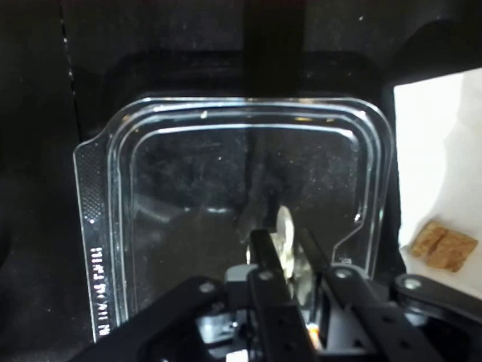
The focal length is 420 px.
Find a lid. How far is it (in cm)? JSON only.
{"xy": [196, 164], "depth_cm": 18.7}
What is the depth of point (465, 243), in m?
0.21
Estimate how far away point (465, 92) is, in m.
0.18
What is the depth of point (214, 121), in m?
0.18
